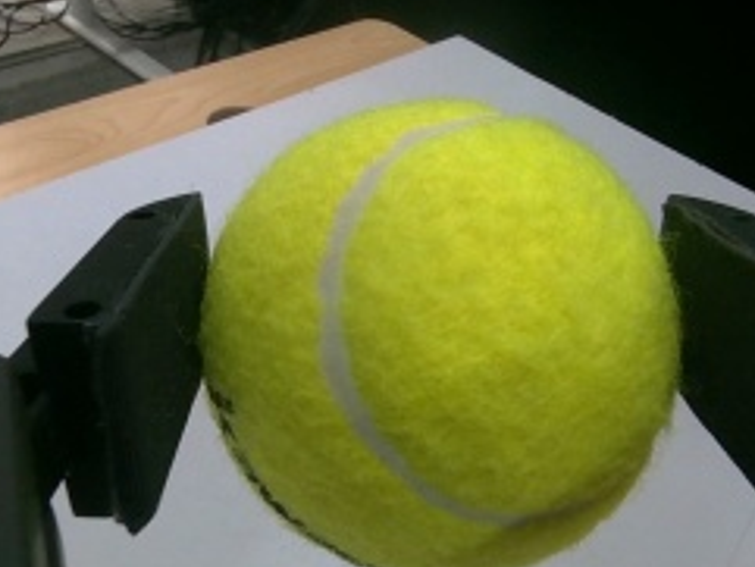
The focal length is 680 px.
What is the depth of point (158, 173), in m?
0.417
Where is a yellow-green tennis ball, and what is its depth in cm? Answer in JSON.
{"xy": [440, 333], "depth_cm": 7.7}
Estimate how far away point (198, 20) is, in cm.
212.2
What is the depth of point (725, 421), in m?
0.094
